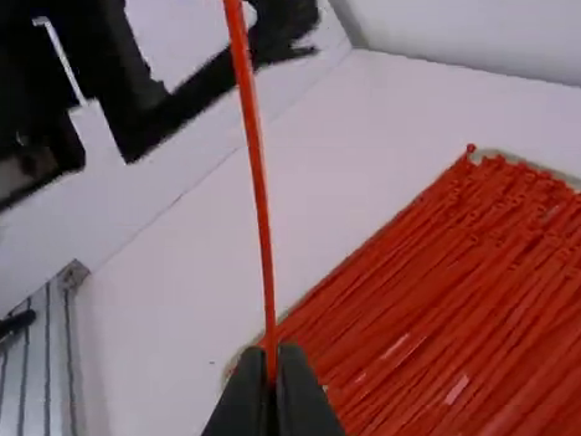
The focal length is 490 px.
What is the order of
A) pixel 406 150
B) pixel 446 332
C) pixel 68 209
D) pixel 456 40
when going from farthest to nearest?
1. pixel 68 209
2. pixel 456 40
3. pixel 406 150
4. pixel 446 332

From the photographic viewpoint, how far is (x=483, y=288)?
1.335 ft

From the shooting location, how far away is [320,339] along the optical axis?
465 millimetres

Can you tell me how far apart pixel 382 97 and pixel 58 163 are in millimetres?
622

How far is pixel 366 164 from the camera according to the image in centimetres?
62.7

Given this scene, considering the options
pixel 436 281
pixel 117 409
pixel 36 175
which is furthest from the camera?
pixel 117 409

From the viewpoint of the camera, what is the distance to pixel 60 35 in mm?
141

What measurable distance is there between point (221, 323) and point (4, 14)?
0.470 metres

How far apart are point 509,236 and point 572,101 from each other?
0.195 m

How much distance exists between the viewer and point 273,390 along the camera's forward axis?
85 millimetres

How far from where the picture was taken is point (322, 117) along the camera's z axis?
2.529 ft

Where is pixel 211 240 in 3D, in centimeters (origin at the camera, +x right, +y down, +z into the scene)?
(-11.2, 3.1, 69.2)

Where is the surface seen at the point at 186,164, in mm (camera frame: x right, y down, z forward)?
(-177, -91, 823)

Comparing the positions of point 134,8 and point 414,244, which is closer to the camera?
point 414,244

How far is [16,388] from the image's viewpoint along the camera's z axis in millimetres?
616

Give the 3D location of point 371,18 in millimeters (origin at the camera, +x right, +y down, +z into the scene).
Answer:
(136, -335, 805)

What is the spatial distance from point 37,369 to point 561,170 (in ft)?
2.113

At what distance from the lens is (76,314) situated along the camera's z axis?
0.744 m

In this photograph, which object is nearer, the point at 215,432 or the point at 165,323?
the point at 215,432

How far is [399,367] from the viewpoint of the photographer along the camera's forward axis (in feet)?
1.316

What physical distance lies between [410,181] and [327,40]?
40.4cm

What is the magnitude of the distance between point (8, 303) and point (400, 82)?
0.713 meters

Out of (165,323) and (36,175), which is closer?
(36,175)
